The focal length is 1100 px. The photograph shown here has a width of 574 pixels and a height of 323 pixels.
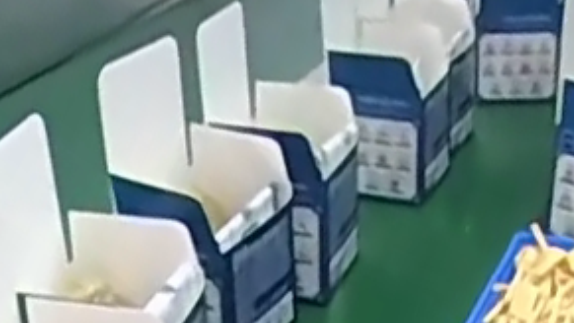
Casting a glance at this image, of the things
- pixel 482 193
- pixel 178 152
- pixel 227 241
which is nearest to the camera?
pixel 227 241

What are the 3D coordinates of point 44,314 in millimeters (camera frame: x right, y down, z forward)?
(-114, 72, 510)

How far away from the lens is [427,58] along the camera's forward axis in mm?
898

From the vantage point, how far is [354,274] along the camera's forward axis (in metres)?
0.789

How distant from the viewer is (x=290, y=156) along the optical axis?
67.7 cm

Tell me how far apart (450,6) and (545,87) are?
0.622 ft

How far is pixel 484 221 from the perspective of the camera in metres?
0.959

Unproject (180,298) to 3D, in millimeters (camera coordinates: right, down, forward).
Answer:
(-55, 71, 562)

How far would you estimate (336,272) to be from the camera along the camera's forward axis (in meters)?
0.729

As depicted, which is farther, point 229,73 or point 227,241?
point 229,73

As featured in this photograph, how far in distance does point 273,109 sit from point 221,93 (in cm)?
3.8

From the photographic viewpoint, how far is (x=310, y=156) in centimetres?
68.1

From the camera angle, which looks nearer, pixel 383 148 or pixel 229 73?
pixel 229 73

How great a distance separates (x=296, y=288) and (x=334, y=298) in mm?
49

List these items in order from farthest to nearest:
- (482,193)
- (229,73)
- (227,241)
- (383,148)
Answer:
1. (482,193)
2. (383,148)
3. (229,73)
4. (227,241)

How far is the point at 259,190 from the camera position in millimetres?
671

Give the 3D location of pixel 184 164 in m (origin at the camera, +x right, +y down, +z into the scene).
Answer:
(-0.065, 0.002, 0.698)

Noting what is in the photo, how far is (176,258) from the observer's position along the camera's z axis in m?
0.582

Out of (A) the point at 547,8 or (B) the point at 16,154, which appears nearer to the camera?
(B) the point at 16,154

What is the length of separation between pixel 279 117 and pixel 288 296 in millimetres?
143

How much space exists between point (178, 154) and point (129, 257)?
112mm

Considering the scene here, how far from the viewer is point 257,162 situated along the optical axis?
672 millimetres

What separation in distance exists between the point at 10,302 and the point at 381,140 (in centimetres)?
41.2
